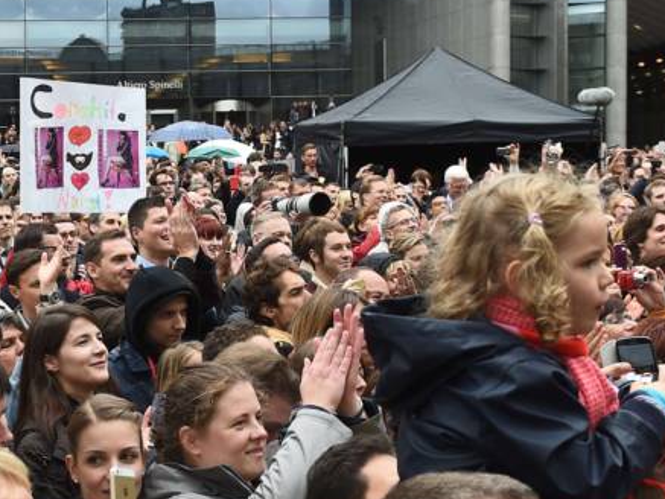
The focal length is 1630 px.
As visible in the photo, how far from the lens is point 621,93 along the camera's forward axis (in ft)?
136

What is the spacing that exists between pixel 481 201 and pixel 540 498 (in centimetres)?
71

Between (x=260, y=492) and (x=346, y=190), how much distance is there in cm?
1106

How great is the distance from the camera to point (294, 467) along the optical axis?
4.40 metres

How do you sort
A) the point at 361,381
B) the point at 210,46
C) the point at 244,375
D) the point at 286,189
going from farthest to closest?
the point at 210,46
the point at 286,189
the point at 361,381
the point at 244,375

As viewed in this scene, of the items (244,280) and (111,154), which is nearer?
(244,280)

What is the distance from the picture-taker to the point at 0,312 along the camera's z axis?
7.71m

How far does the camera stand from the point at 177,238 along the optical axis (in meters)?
8.76

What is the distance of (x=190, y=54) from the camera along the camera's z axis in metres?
47.9

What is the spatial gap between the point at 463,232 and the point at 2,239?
8953mm

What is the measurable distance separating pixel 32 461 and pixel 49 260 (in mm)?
3521

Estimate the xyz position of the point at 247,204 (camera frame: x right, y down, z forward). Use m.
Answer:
(-0.82, -0.43, 15.78)

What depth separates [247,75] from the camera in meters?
48.5

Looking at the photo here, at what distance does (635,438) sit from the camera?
11.7ft

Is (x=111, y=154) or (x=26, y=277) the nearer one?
(x=26, y=277)

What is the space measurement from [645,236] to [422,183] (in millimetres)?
7808

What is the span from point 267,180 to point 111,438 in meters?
12.3

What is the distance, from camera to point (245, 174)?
83.7 feet

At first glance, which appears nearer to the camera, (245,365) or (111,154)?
(245,365)

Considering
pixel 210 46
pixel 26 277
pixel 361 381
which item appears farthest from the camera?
pixel 210 46

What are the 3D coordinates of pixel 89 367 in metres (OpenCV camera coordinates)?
(-0.89, 0.43, 5.91)

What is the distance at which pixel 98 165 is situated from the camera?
10.6 m

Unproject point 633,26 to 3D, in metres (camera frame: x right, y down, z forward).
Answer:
(9.77, -7.29, 55.66)
